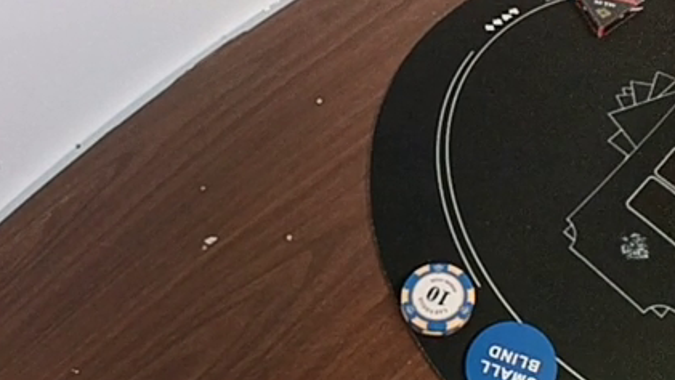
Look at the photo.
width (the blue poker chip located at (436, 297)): 4 cm.
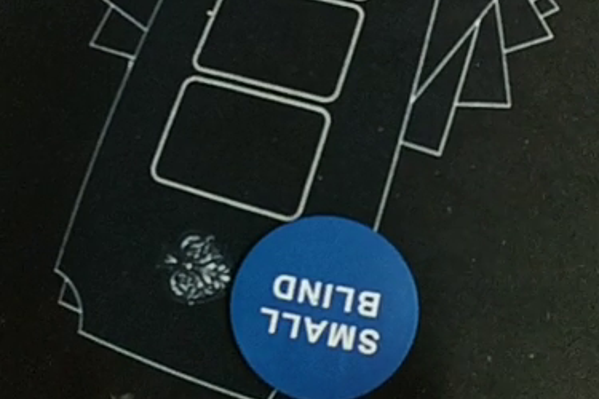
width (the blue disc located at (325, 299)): 5 cm.
